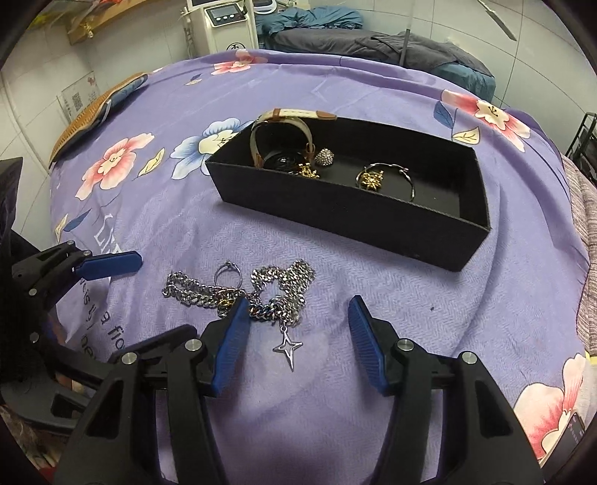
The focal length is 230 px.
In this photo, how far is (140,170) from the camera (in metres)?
0.24

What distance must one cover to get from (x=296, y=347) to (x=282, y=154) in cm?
16.6

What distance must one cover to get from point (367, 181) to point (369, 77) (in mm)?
290

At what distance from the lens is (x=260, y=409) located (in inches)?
3.64

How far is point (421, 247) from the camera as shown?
4.77 inches

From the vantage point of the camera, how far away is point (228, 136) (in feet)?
0.84

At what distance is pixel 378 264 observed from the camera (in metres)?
0.13

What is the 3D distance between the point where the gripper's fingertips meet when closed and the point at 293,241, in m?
0.04

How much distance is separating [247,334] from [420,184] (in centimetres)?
17.2

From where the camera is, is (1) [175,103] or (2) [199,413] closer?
(2) [199,413]

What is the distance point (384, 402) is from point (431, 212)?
9.7 cm

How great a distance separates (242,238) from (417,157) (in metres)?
0.15

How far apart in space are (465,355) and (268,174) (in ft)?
0.46

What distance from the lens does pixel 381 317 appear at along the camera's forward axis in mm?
114

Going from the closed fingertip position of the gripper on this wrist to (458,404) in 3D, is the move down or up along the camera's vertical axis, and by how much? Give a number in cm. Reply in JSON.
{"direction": "down", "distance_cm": 1.8}

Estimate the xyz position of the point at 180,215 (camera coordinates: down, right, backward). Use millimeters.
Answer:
(-23, -103, -182)

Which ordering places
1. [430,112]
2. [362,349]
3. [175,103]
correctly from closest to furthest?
1. [362,349]
2. [430,112]
3. [175,103]

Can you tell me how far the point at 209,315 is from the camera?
0.13m

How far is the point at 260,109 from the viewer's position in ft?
0.98

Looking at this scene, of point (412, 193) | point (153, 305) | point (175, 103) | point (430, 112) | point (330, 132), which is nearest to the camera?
point (153, 305)

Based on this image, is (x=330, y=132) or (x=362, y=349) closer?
(x=362, y=349)

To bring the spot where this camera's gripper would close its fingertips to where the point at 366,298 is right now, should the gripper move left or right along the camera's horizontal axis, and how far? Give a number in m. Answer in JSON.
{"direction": "right", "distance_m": 0.038}

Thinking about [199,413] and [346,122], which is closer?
[199,413]

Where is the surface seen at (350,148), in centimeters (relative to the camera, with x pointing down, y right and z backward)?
(-8.4, 4.8, -19.1)

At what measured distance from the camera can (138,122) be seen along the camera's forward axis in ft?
1.13

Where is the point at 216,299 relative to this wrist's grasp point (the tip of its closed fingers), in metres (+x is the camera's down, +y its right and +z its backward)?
(0.000, -0.051, -0.005)

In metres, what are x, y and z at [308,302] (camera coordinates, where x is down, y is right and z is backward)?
(0.034, 0.006, -0.126)
